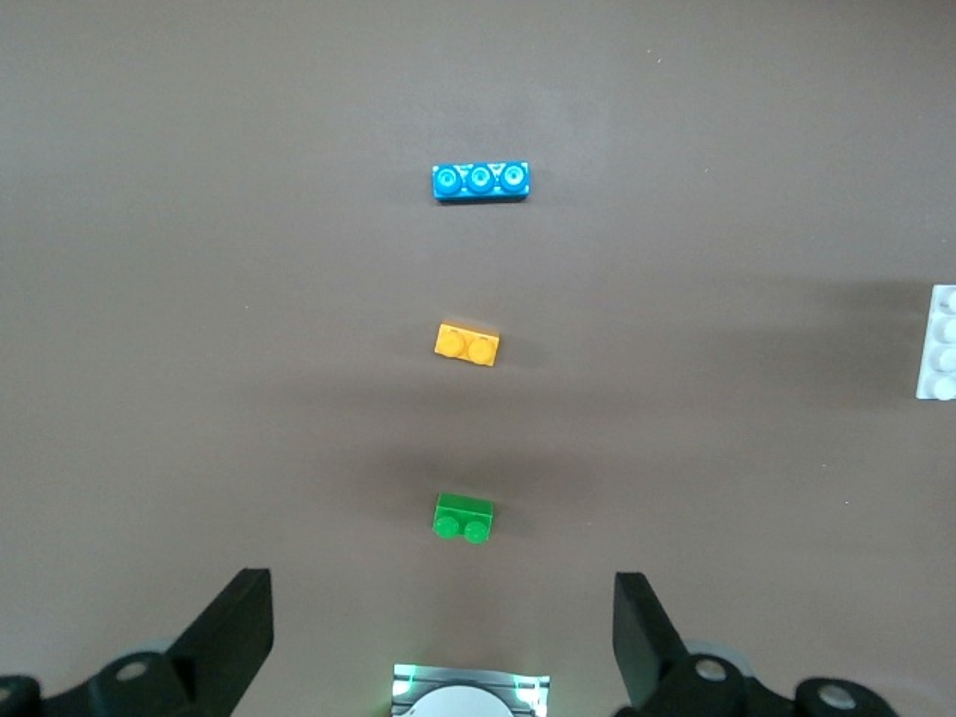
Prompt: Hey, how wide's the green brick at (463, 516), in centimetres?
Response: Around 4 centimetres

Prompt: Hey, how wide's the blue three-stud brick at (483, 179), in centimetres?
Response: Around 4 centimetres

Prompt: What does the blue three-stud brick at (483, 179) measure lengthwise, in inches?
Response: Around 4 inches

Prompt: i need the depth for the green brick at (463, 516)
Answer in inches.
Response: Around 25 inches

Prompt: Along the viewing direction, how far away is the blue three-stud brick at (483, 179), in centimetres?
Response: Around 56 centimetres

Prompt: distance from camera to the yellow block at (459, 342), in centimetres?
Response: Around 60 centimetres

